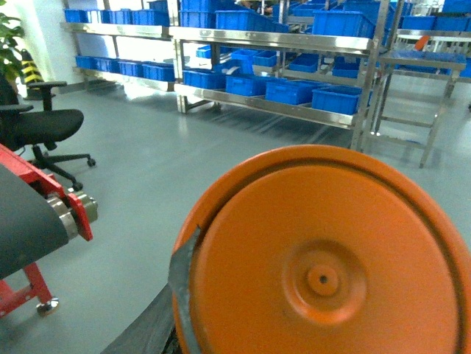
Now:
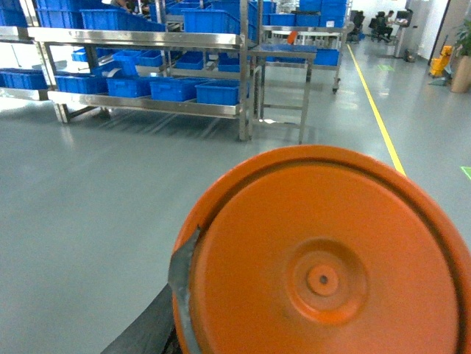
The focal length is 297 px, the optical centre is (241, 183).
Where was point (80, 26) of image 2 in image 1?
[213, 26]
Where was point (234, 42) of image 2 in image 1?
[365, 47]
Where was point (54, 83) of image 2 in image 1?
[180, 77]
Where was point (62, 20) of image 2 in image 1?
[199, 20]
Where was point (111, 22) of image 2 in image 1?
[241, 22]
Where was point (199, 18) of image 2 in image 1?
[330, 19]
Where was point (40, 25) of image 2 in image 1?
[179, 24]
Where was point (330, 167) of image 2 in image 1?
moved
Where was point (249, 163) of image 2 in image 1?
moved
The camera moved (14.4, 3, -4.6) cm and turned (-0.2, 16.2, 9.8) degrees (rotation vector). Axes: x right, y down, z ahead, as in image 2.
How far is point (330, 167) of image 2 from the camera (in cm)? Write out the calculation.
In image 1: it moved, so can't triangulate
Depth ~ 7.4 cm
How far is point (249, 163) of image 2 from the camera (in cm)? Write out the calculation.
In image 1: it moved, so can't triangulate
Depth ~ 7.6 cm
